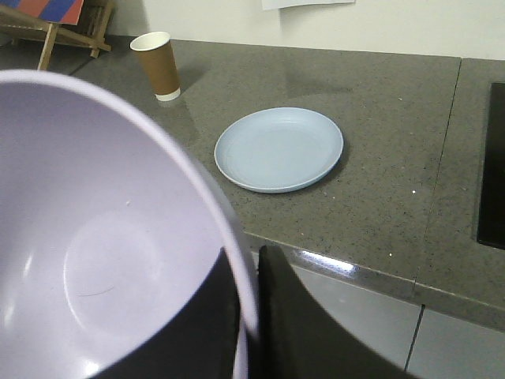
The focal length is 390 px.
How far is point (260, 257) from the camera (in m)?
0.108
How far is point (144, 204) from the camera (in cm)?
15.1
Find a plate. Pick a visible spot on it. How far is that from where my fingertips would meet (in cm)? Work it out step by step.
Where the fingertips would meet: pixel (250, 274), depth ≈ 12.0 cm
Plate: pixel (278, 150), depth ≈ 70.5 cm
Ahead = object depth - fingertip depth = 70.5 - 12.0 = 58.5 cm
Right of the fingertips ≈ 5.0 cm
Down from the fingertips ≈ -7.7 cm
Straight-line distance = √(ahead² + right² + down²) = √(58.5² + 5.0² + (-7.7)²) = 59.2 cm
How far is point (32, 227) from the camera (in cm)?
15.8
